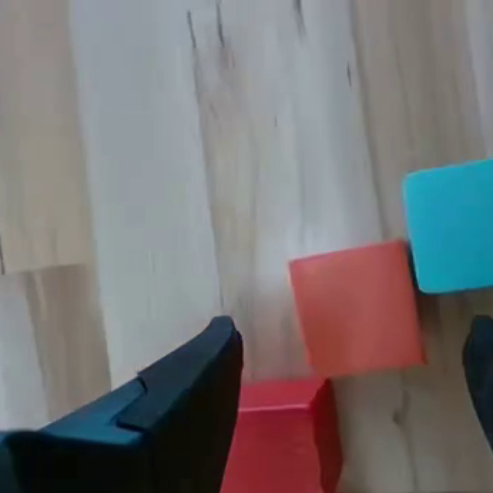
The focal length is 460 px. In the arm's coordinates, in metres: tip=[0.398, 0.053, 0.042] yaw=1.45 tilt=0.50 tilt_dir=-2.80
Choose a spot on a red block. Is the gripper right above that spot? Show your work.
Red block: pixel (354, 292)
Where the gripper would land: (356, 337)
Gap right in the image ~ 0.000 m
Gap up in the image ~ 0.012 m
Image right, in the arm's axes = (cos(yaw), sin(yaw)) = (cos(1.45), sin(1.45)) = (0.121, 0.993)
Image up, in the arm's axes = (-sin(yaw), cos(yaw)) = (-0.993, 0.121)
Move = gap right * image right + gap up * image up = 0.000 * (0.121, 0.993) + 0.012 * (-0.993, 0.121) = (-0.012, 0.001) m
Target = tip + move = (0.398, 0.053) + (-0.012, 0.001) = (0.386, 0.054) m
Distance to move = sqrt((-0.012)**2 + 0.001**2) = 0.012 m
Lined up (within 0.02 m)? 0.012 < 0.02, so yes
